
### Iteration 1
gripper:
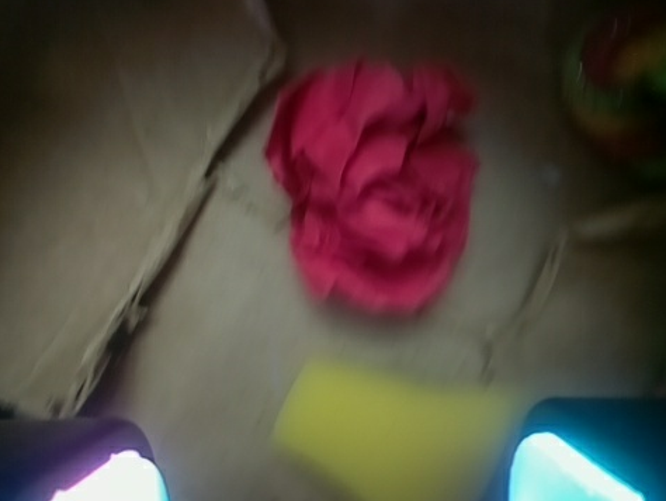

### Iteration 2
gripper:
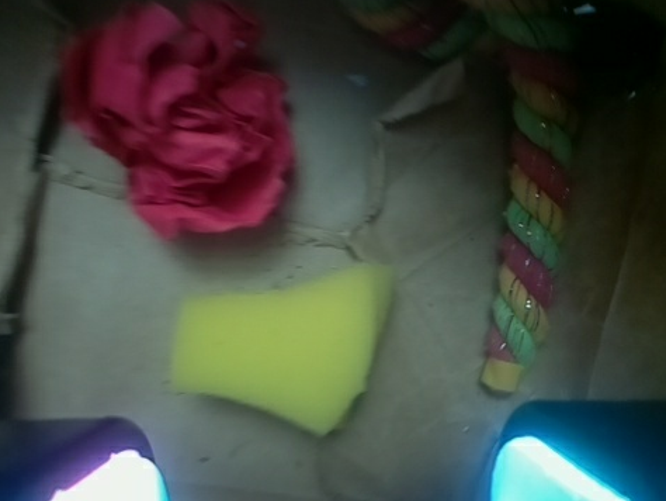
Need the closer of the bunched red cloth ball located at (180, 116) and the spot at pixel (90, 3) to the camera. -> The bunched red cloth ball located at (180, 116).
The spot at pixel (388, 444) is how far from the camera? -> 14.6 cm.
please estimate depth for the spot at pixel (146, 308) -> 14.4 cm.
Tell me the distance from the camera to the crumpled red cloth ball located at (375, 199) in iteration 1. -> 10.5 cm.
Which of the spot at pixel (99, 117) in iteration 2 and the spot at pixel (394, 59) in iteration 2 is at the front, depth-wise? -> The spot at pixel (99, 117) in iteration 2.
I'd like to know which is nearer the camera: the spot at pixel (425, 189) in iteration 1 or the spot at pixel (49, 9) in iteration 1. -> The spot at pixel (425, 189) in iteration 1.
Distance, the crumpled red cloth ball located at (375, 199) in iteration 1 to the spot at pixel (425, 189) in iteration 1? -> 1.3 cm.
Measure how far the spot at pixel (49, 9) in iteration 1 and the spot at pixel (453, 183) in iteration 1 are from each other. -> 14.6 cm.
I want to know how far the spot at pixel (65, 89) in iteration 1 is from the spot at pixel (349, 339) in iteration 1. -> 12.5 cm.
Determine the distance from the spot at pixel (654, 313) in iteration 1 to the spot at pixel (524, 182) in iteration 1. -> 5.3 cm.
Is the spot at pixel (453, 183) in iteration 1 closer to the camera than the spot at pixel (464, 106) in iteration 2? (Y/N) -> Y.
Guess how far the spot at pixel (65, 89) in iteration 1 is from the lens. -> 15.1 cm.
